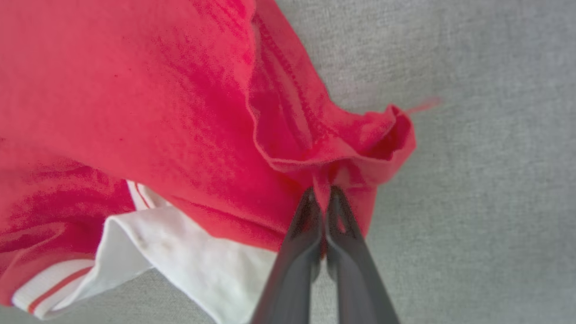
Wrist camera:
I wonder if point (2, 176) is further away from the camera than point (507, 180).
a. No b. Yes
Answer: b
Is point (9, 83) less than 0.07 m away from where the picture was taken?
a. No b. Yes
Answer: a
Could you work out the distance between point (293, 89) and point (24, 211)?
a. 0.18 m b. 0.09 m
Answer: a
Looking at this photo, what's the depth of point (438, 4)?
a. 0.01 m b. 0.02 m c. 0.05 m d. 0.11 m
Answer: d
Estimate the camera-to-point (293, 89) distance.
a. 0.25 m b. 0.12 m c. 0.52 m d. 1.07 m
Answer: b
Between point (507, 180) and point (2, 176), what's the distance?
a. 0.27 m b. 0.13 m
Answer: a
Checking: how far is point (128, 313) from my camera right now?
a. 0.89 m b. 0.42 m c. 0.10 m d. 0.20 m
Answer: d
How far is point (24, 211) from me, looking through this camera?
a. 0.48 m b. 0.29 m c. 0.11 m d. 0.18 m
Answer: d
